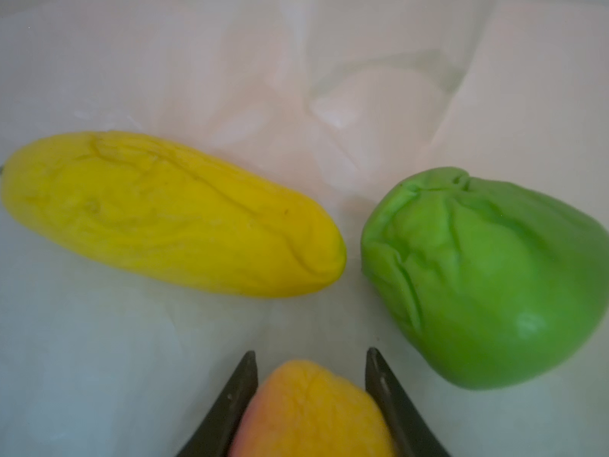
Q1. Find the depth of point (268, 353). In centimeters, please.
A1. 11.1cm

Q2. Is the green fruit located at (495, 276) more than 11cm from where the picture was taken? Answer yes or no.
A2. No

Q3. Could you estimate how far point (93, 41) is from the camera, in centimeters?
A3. 16.7cm

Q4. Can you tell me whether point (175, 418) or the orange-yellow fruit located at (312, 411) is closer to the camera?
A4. The orange-yellow fruit located at (312, 411)

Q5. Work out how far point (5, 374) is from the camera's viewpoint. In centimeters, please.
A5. 9.3cm

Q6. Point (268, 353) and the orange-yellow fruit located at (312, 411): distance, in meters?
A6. 0.046m

